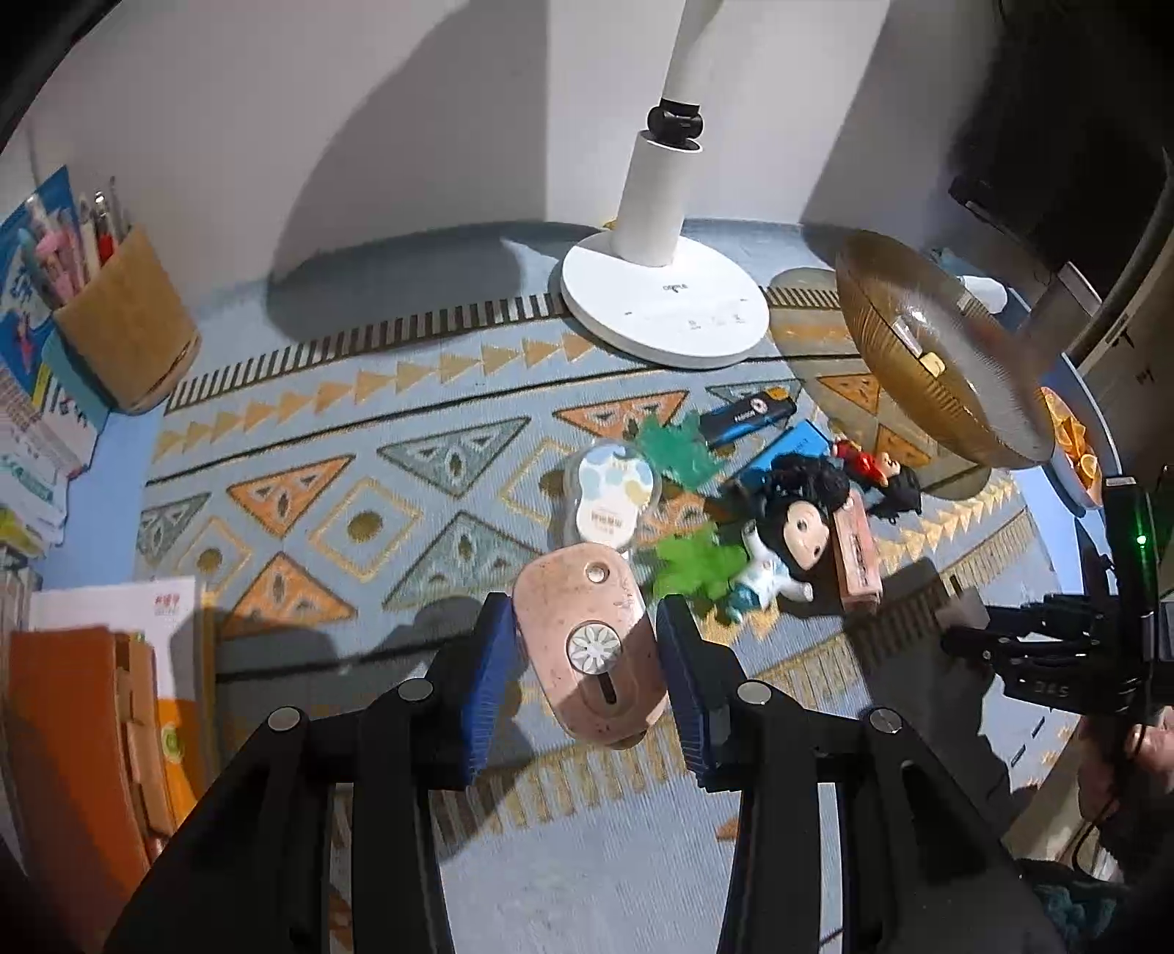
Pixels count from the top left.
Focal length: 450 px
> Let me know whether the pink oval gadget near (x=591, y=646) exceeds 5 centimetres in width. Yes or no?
No.
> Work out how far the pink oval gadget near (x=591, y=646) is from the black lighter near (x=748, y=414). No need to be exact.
19 centimetres.
